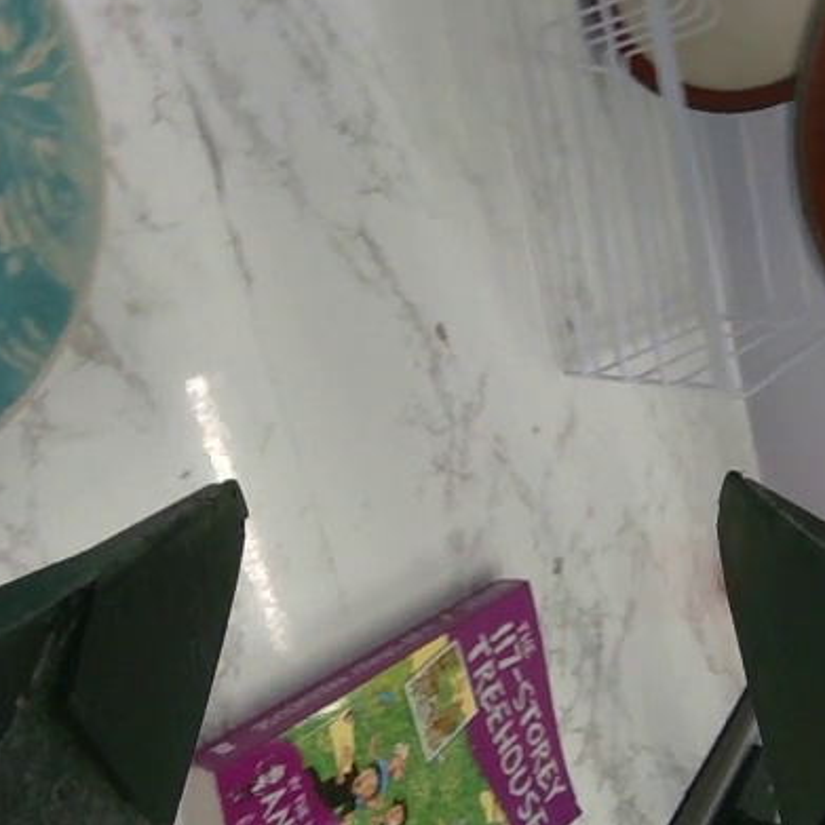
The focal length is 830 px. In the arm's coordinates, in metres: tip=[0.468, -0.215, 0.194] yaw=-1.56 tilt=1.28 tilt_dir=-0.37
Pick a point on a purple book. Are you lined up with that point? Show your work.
Purple book: at (410, 777)
Spot straight below the gripper: (39, 529)
Error right in the picture ~ 0.155 m
Error up in the picture ~ -0.099 m
Picture right, in the arm's axes = (cos(yaw), sin(yaw)) = (cos(-1.56), sin(-1.56)) = (0.011, -1.000)
Picture up, in the arm's axes = (-sin(yaw), cos(yaw)) = (1.000, 0.011)
Move = error right * picture right + error up * picture up = 0.155 * (0.011, -1.000) + (-0.099) * (1.000, 0.011) = (-0.097, -0.156) m
New position = tip + move = (0.468, -0.215) + (-0.097, -0.156) = (0.371, -0.371) m
Distance to move = sqrt((-0.097)**2 + (-0.156)**2) = 0.184 m
Lined up (within 0.02 m)? 0.184 >= 0.02, so no
